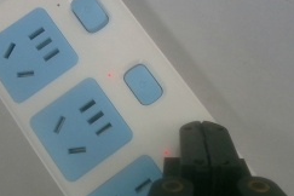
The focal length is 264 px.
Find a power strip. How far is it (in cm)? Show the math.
Location: (57, 110)
Edges: (25, 135), (156, 46)
Size in pixels = √((156 - 25)² + (135 - 46)²) = 158 px
Physical size ≈ 6.9 cm
Depth = focal length × physical size / size in pixels = 264 × 6.9 / 158 = 11.5 cm
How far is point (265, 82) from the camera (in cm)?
14.4
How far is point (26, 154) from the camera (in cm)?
14.0
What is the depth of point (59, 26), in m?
0.119
